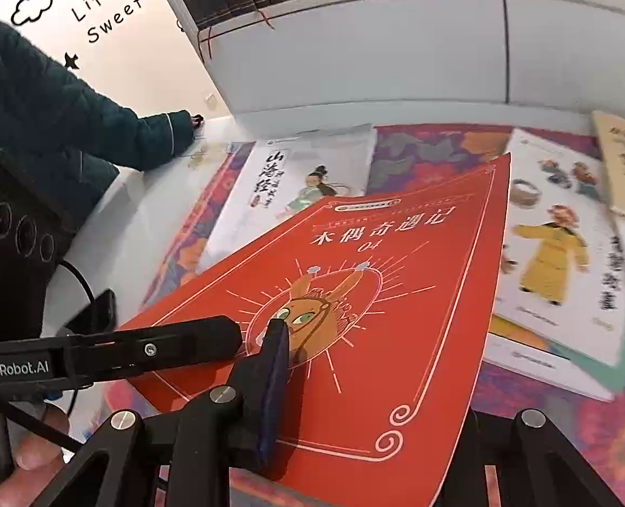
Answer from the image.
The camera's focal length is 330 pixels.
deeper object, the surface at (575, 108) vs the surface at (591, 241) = the surface at (575, 108)
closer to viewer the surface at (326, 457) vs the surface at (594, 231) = the surface at (326, 457)
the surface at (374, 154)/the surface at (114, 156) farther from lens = the surface at (114, 156)
